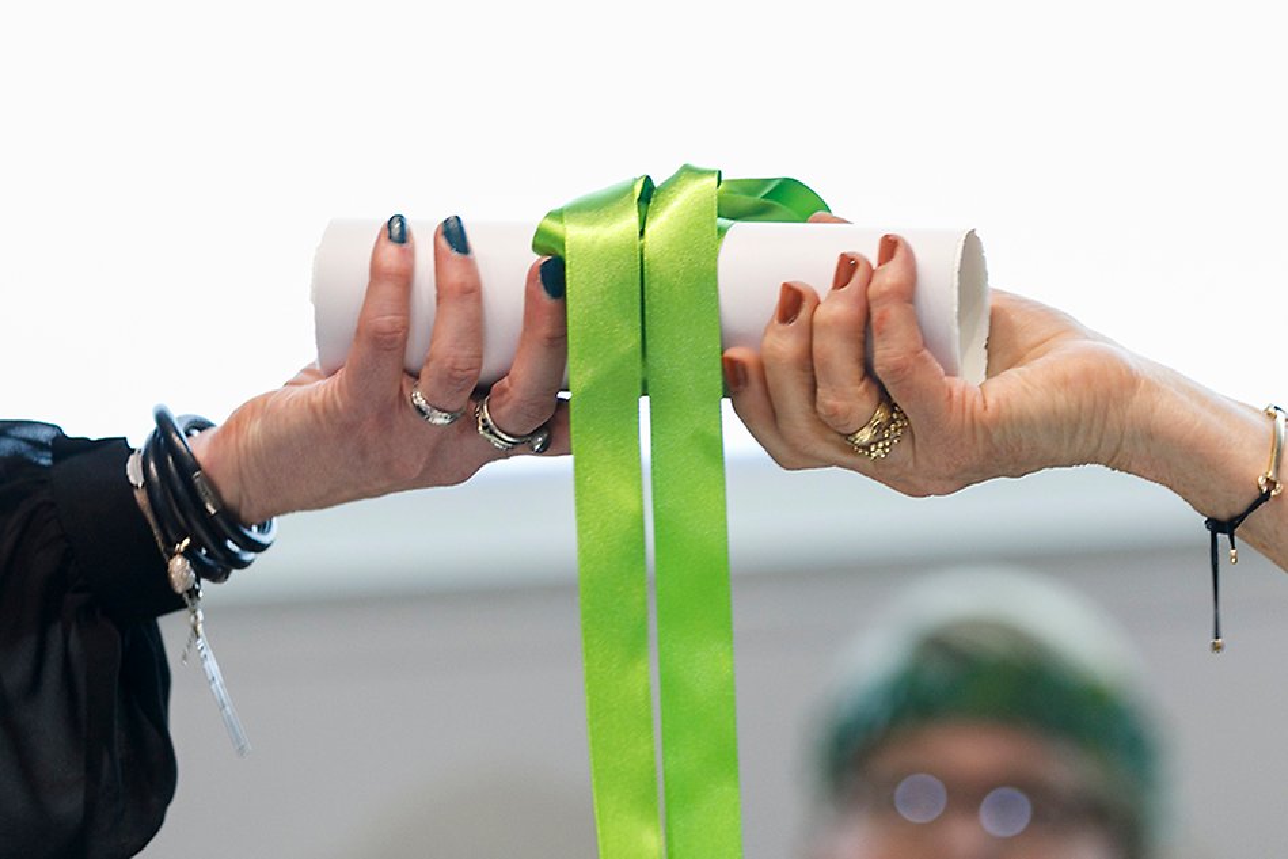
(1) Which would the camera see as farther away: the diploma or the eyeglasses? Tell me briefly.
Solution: The eyeglasses, by depth.
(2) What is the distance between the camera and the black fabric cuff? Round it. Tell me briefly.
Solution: Estimated at 1.06 metres.
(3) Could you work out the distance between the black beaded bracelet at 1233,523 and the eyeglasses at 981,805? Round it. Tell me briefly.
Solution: Somewhere around 0.19 metres.
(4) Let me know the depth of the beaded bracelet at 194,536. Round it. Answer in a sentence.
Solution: It's 1.07 metres away.
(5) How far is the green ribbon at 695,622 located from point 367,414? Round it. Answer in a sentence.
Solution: I get 0.16 metres.
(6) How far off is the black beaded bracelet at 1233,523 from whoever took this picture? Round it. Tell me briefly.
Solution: Around 1.04 metres.
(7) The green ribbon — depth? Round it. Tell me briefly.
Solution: Looks like 0.98 metres.
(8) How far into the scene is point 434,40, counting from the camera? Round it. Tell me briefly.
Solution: Depth: 1.49 metres.
